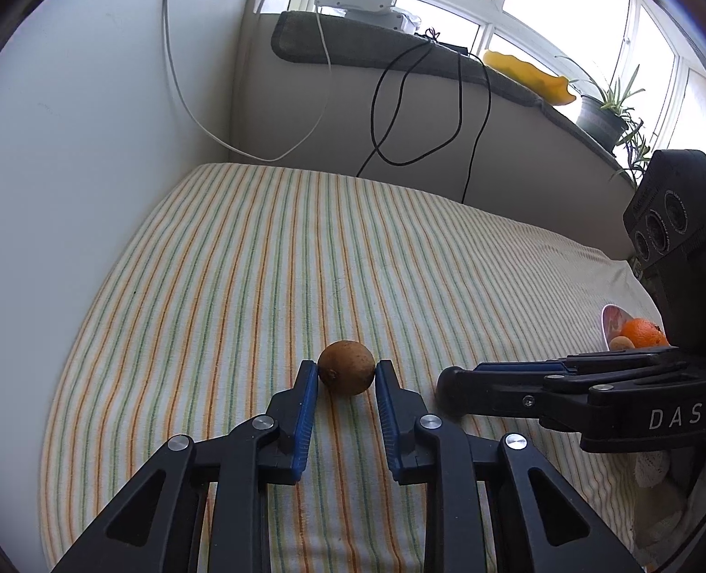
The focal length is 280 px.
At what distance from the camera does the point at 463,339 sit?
0.168 metres

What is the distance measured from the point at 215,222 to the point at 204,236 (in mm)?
19

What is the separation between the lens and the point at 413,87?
0.313 metres

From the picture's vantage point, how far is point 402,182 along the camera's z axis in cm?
41.5

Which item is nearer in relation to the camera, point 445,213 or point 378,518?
point 378,518

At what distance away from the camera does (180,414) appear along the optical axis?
0.098 meters

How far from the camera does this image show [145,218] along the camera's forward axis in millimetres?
177

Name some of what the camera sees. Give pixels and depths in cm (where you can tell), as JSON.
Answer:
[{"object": "round brown fruit", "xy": [346, 373], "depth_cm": 11.2}, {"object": "white wall", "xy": [76, 174]}, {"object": "striped cloth", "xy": [260, 266], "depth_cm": 16.9}, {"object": "white bowl", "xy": [609, 322]}]

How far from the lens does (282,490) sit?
0.088m

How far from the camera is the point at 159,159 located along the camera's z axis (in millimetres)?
176

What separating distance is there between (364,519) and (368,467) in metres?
0.024

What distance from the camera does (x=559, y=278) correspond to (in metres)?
0.262

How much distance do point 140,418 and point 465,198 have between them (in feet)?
1.701

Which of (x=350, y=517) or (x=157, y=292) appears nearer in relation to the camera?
(x=350, y=517)

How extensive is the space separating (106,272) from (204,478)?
15.7 centimetres

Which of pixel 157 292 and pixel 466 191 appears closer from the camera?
pixel 157 292

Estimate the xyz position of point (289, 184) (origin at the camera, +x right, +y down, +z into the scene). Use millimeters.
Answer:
(-58, -95, 246)

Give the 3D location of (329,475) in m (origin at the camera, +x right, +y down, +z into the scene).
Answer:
(-0.010, 0.078, 0.098)
